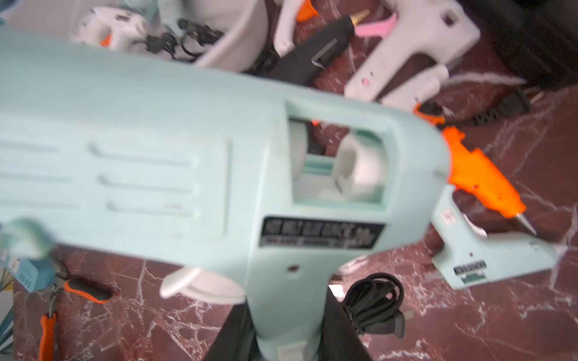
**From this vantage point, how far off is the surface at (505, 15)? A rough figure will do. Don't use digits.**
Eight inches.

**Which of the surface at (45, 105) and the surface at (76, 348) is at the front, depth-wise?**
The surface at (45, 105).

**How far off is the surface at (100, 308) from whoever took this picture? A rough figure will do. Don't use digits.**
Fifteen inches.

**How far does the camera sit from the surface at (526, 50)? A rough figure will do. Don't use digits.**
Eight inches.

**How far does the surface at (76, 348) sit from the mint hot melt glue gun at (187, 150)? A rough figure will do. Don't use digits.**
Twenty-four inches.

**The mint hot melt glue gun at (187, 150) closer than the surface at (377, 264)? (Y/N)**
Y.

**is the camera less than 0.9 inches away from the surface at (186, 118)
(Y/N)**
N.

